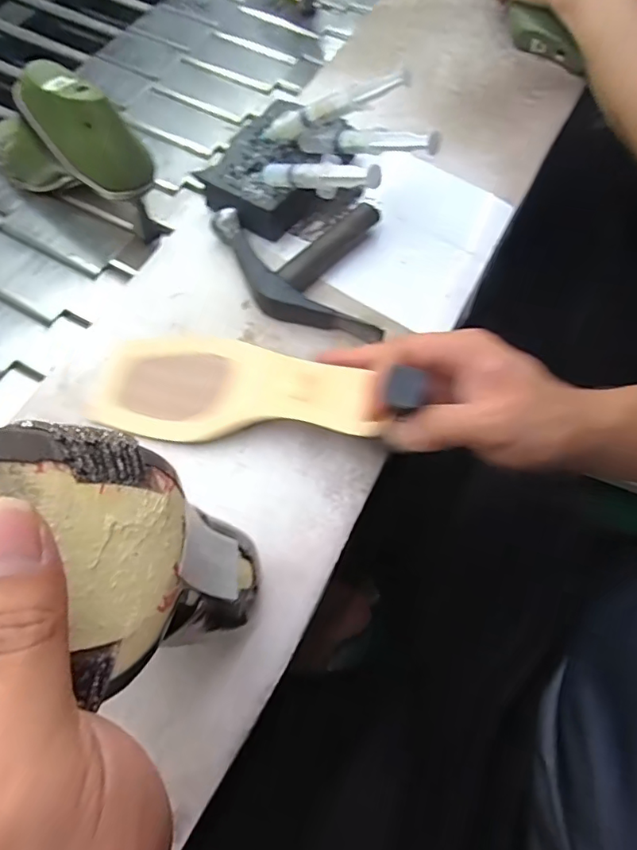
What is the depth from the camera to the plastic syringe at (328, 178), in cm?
39.5
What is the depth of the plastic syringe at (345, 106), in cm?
42.4
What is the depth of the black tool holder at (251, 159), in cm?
45.9
